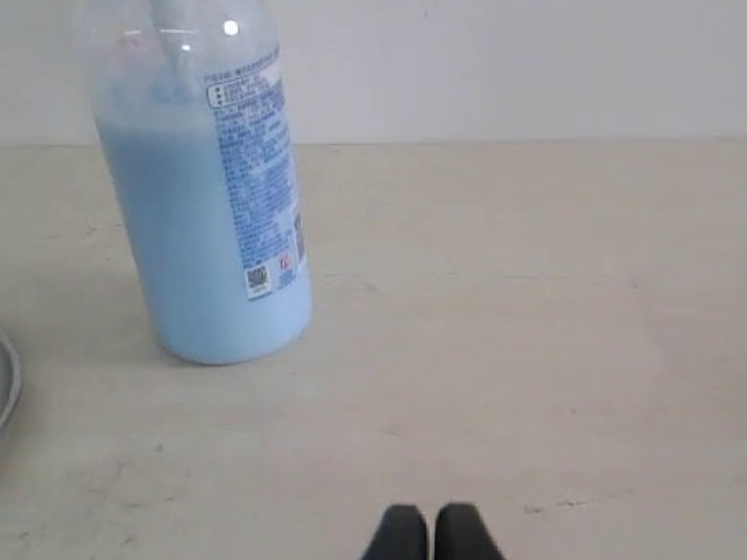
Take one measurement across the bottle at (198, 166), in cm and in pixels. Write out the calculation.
Real span ≈ 8.2 cm
Edge pixels: (112, 179), (294, 153)
Apparent span = √((294 - 112)² + (179 - 153)²) = 184 px
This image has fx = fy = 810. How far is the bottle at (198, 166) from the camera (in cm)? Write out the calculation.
Depth = focal length · real span / apparent span = 810 · 8.2 / 184 = 36.1 cm
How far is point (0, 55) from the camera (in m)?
0.625
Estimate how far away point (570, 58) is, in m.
0.608
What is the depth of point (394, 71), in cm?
61.4
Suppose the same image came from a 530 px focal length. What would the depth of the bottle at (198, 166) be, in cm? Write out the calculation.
Depth = focal length · real span / apparent span = 530 · 8.2 / 184 = 23.6 cm
